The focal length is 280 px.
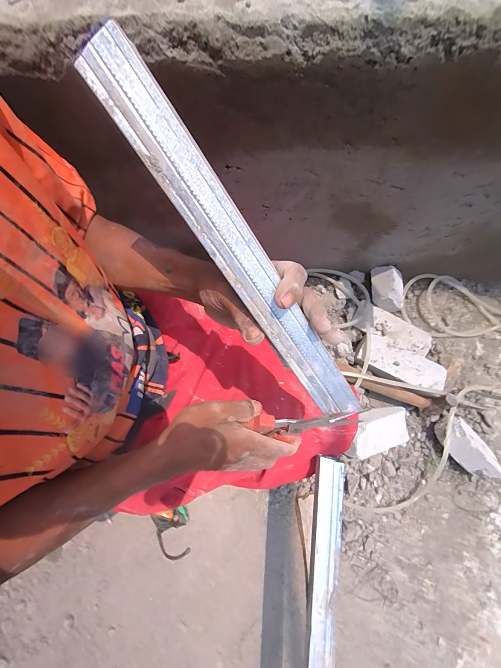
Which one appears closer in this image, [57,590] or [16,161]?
[16,161]

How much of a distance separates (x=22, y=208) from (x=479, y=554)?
0.984 meters

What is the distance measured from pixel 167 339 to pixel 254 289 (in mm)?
295

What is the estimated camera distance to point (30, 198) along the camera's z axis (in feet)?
0.761

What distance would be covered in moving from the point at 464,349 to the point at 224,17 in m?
0.844

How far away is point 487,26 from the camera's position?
310mm

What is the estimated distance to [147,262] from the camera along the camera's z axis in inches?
13.27

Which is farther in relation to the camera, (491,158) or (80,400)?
(491,158)

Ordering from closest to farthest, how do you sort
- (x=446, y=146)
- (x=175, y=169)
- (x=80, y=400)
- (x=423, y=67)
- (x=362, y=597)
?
(x=175, y=169) < (x=80, y=400) < (x=423, y=67) < (x=446, y=146) < (x=362, y=597)

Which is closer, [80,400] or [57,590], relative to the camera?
[80,400]

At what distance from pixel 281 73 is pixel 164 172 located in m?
0.267

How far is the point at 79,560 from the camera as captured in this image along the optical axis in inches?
24.39

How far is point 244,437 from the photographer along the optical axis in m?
0.286

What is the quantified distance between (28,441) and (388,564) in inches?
29.61

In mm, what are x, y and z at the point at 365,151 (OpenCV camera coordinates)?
(181, -286, 445)

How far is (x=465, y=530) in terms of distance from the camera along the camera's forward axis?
63.7 centimetres

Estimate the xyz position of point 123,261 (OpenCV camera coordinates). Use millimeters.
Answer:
(-156, -90, 349)

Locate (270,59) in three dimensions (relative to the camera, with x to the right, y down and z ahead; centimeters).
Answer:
(2.4, -32.4, 33.3)

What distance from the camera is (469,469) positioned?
622mm

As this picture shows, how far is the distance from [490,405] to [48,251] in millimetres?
937

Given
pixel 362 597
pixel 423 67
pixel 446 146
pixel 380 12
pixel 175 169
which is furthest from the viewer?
pixel 362 597

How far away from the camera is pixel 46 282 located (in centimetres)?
24.9

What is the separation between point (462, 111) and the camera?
0.383 m
